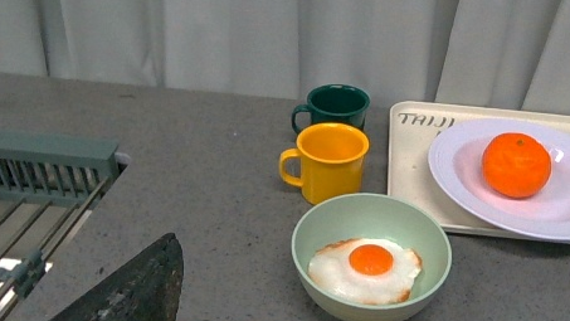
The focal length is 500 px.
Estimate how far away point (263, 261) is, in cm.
47.8
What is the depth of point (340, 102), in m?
0.643
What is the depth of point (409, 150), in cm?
65.4
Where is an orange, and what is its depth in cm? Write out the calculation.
Position in the image: (516, 165)
Opposite edges: (482, 165), (550, 165)
Apparent size = 550 - 482 = 68 px
Physical size: about 7.2 cm
Distance = focal length * physical size / apparent size = 500 * 7.2 / 68 = 52.9 cm
